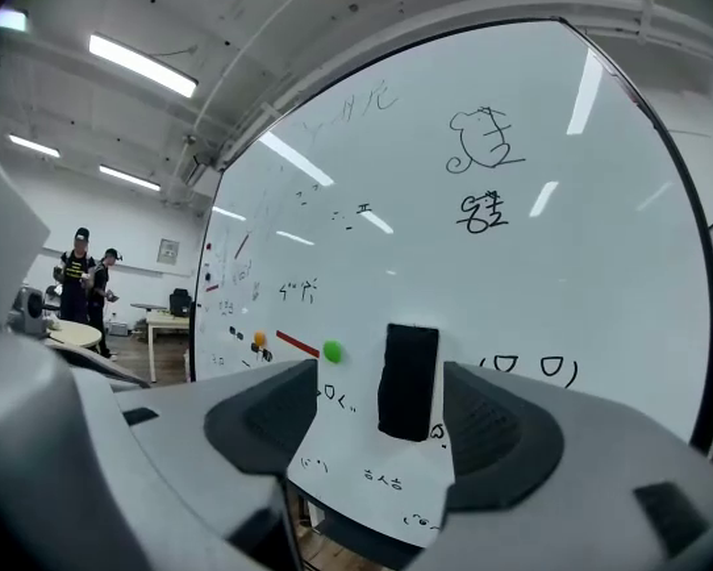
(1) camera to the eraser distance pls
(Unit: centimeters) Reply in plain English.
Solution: It's roughly 17.1 centimetres from the lens.
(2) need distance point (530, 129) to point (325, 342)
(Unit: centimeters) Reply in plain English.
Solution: Around 36.5 centimetres, point to point.
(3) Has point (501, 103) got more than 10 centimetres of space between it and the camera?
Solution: Yep
